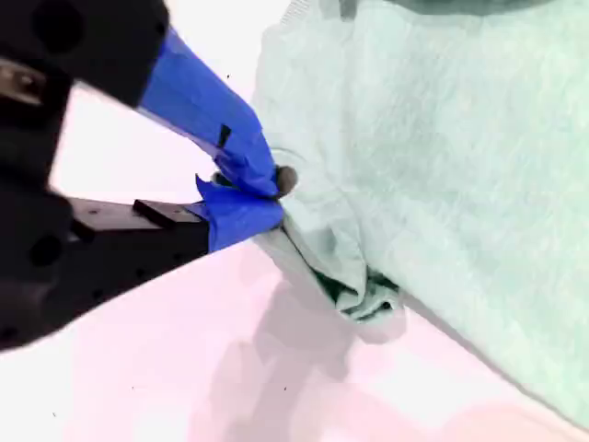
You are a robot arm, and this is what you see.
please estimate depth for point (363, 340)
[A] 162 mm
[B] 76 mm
A
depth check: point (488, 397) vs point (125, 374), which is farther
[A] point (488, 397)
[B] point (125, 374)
B
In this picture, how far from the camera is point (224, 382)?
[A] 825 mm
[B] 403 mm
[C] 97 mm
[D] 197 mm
D
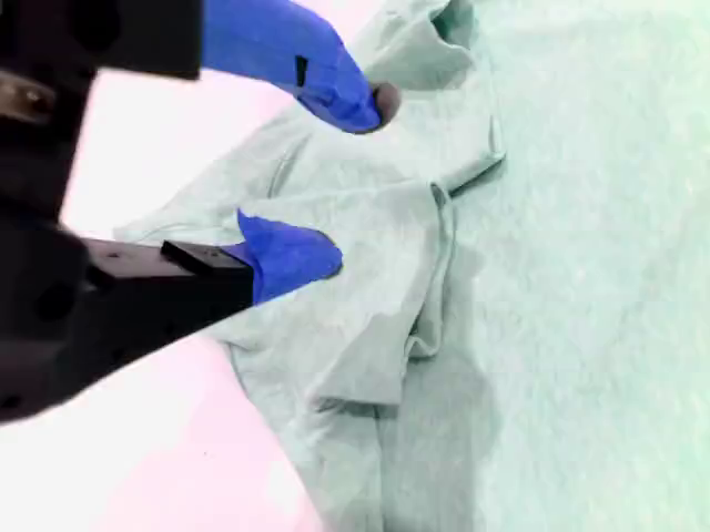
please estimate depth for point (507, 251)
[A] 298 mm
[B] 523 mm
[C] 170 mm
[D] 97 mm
C
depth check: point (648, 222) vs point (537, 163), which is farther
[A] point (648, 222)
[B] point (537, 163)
B
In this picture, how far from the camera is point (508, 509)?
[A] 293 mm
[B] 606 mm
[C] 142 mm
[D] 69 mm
C
